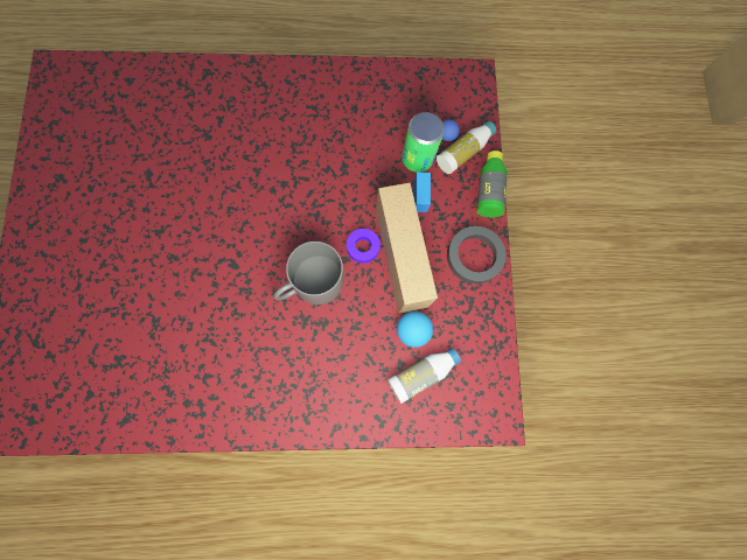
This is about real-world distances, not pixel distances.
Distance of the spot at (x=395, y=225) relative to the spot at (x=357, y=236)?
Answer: ~109 millimetres
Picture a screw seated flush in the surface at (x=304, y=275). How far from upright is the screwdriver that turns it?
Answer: ~0°
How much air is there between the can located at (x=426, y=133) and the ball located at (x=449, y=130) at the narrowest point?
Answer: ~29 millimetres
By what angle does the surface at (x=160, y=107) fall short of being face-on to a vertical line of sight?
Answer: ~0°
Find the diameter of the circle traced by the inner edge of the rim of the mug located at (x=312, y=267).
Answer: ~93 millimetres
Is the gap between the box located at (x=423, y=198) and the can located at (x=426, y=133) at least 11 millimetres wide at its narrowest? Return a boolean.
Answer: true
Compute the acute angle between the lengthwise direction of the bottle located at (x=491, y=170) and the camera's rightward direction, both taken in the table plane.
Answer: ~82°
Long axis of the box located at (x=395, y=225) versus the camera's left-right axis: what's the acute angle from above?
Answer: ~78°
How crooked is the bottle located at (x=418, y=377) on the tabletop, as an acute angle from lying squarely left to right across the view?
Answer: ~29°
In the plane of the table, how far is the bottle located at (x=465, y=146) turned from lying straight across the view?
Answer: ~41°
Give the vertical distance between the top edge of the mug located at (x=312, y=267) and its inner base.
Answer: ~89 millimetres
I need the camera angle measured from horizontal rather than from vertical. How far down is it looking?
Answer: ~77°
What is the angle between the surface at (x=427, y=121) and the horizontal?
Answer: ~0°
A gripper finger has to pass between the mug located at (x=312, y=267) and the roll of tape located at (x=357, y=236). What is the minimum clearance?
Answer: ~29 millimetres
